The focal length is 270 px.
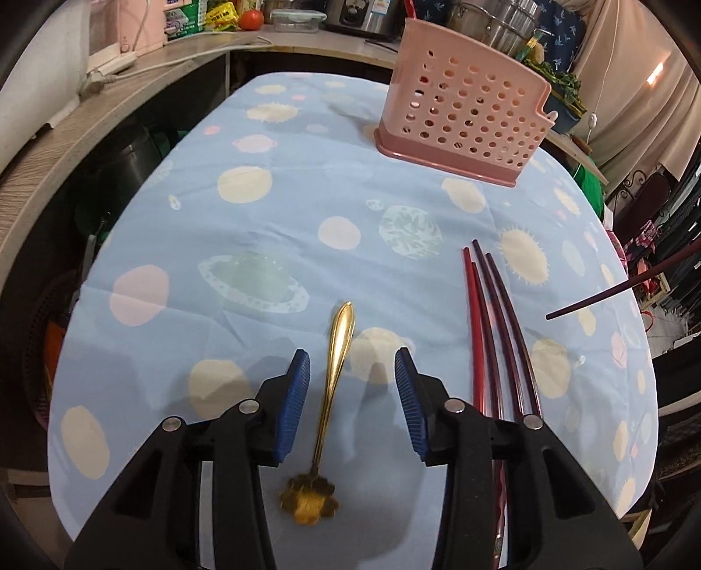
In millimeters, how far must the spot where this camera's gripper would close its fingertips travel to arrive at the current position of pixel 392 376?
30

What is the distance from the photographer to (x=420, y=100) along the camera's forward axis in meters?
0.197

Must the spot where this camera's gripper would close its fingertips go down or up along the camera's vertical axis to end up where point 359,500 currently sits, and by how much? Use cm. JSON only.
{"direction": "down", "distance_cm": 7.5}

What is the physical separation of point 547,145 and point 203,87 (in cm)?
87.5

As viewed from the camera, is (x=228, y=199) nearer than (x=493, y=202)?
Yes

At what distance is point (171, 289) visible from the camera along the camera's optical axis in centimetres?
13.9

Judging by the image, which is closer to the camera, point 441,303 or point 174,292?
point 174,292

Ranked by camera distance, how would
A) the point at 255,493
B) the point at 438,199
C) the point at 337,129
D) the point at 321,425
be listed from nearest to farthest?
1. the point at 255,493
2. the point at 321,425
3. the point at 438,199
4. the point at 337,129

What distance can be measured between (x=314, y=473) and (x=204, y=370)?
0.078 m

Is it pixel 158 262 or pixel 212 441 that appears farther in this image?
pixel 158 262

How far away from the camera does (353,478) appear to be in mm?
110

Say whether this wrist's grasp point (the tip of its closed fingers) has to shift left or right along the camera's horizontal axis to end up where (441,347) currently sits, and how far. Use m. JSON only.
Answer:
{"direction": "right", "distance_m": 0.056}

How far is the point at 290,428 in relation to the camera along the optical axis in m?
0.081

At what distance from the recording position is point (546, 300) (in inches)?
7.66

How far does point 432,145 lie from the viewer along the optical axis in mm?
237

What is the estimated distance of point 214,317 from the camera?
5.42 inches

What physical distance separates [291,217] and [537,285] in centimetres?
21.7

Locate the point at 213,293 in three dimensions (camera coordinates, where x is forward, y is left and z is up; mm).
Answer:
(144, 81, -5)

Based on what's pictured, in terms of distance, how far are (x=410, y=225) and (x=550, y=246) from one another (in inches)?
6.90

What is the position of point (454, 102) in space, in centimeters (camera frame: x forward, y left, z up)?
(19.5, -9.6, 16.8)

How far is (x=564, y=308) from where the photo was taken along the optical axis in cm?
18.2

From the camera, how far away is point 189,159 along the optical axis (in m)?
0.198

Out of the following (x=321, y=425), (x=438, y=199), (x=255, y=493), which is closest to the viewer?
(x=255, y=493)

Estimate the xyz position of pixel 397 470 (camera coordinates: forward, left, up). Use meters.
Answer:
(0.115, -0.024, -0.097)

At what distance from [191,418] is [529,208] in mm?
369

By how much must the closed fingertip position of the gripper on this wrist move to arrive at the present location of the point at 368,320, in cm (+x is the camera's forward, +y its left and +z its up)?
(2.5, -1.0, 1.4)

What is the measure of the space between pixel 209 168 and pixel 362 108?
22.2 centimetres
